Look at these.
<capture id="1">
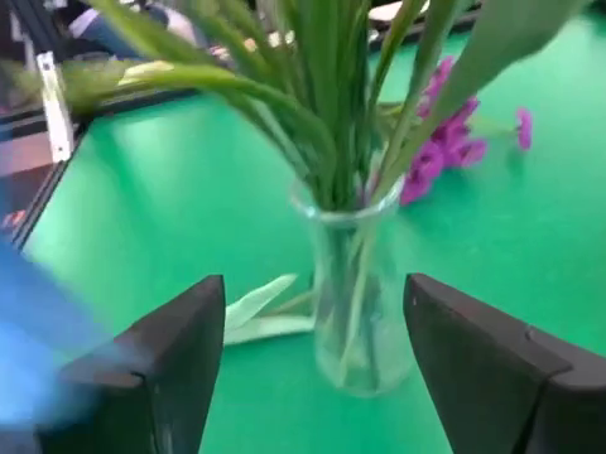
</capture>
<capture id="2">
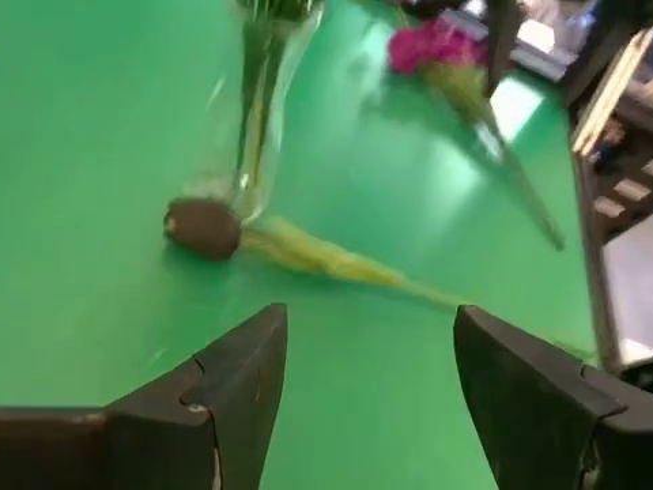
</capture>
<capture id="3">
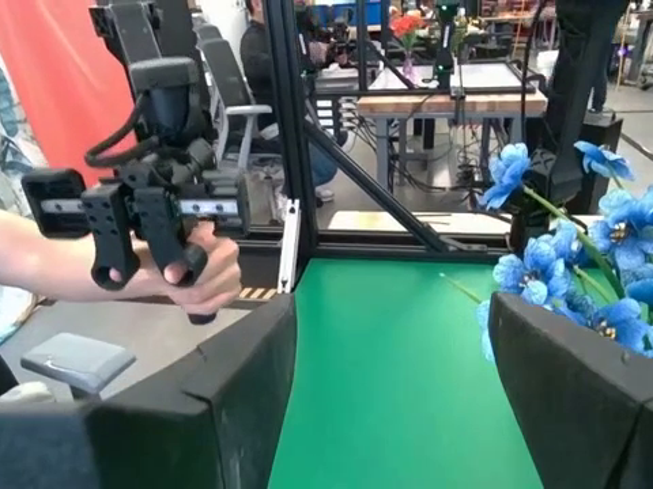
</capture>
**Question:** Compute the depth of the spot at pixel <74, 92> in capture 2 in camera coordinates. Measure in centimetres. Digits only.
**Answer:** 31.7

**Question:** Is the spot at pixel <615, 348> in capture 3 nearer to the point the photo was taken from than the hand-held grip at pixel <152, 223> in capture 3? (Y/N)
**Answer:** Y

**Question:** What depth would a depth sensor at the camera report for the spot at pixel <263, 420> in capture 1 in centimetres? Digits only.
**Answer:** 24.3

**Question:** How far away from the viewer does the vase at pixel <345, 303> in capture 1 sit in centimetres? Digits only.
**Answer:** 19.4

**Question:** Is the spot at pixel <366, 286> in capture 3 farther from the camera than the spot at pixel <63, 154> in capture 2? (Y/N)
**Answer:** Y

